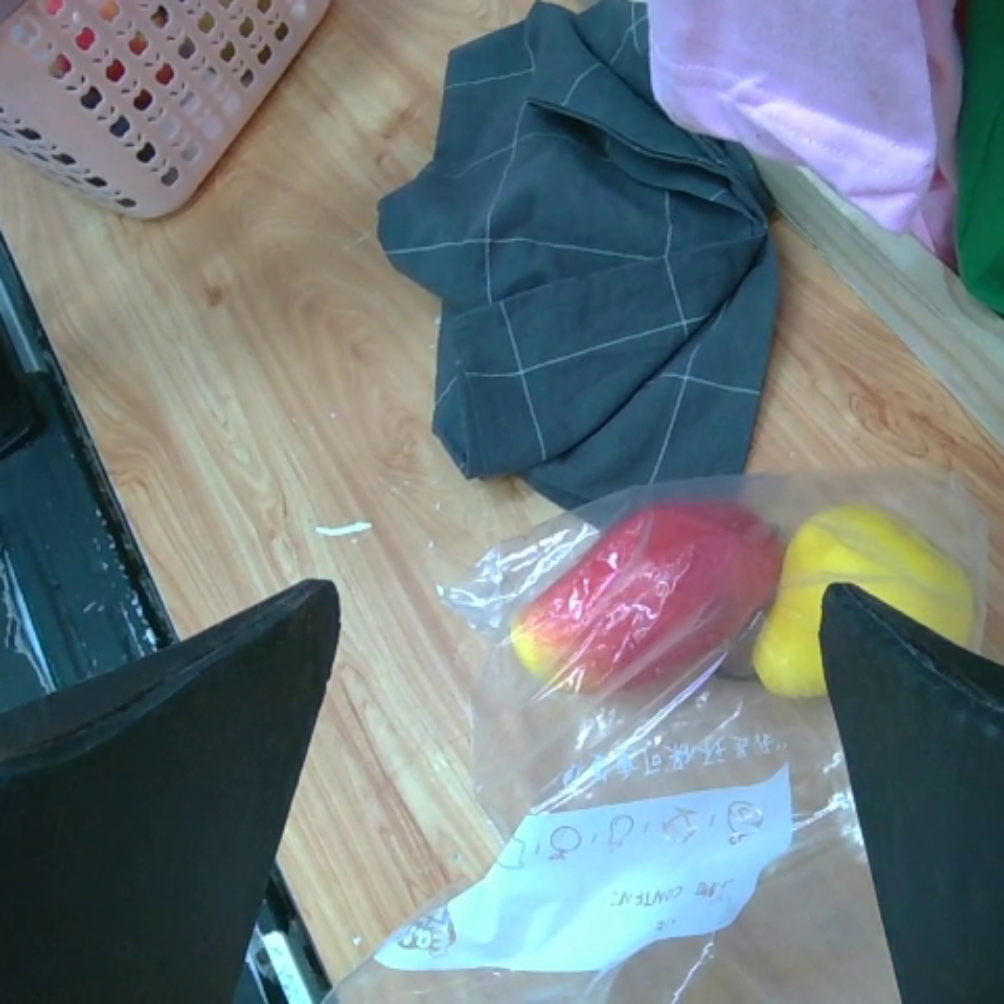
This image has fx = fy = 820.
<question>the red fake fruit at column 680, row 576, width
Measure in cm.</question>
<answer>I'd estimate 6.5 centimeters.</answer>
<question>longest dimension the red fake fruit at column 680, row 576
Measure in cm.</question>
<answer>Best guess, 10.2 centimeters.</answer>
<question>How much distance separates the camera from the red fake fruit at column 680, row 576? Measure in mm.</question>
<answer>The depth is 314 millimeters.</answer>
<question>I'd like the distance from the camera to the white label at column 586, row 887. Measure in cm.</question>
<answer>The camera is 24.0 centimeters from the white label at column 586, row 887.</answer>
